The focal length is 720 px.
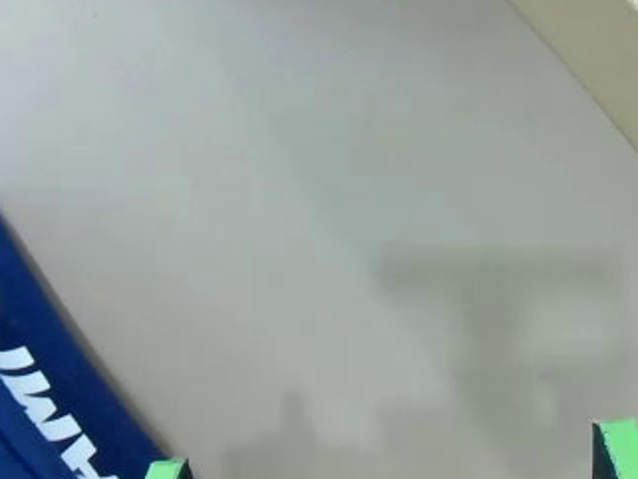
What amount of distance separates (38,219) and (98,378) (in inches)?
2.86

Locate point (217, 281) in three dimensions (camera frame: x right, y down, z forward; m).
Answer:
(-0.038, 0.016, 0.268)

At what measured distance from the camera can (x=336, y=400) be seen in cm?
25.2

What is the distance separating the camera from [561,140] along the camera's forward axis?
0.802 ft

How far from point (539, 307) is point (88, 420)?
17.0 cm

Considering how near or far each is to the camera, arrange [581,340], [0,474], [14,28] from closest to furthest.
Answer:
[0,474]
[581,340]
[14,28]

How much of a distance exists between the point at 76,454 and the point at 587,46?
224 millimetres

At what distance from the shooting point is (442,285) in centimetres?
24.9

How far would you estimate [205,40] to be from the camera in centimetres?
28.3

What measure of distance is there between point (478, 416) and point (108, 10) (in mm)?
226

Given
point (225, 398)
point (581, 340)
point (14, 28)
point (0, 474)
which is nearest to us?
point (0, 474)

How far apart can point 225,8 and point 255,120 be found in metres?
0.051

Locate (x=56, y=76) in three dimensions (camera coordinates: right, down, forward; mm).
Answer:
(-116, -71, 299)

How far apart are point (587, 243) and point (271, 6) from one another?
15.2 cm

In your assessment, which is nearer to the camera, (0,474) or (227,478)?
(0,474)

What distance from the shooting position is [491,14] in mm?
256

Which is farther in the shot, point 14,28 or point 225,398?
point 14,28

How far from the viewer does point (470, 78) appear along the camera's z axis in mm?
255

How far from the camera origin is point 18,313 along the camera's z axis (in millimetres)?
271

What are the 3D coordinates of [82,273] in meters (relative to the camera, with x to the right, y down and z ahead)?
(-0.096, 0.013, 0.283)

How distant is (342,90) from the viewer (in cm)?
26.6

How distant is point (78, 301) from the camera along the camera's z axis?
282 mm

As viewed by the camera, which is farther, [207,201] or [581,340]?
[207,201]
